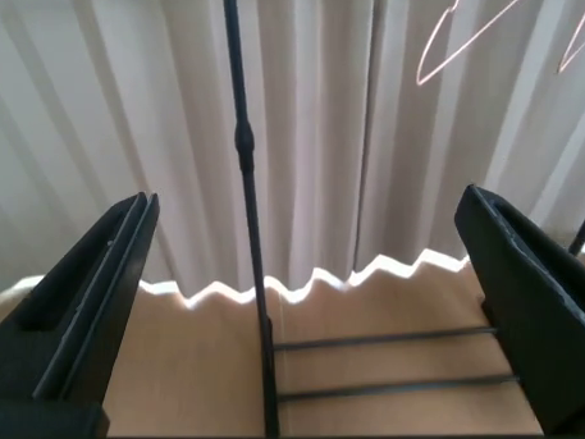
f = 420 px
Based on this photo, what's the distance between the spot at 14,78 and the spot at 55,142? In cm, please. 18.6 cm
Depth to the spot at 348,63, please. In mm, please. 1021 mm
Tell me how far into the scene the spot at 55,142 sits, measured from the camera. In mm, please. 1116 mm
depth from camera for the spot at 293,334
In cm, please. 138.1 cm
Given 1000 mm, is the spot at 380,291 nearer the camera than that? nope
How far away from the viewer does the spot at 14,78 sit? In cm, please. 99.2 cm
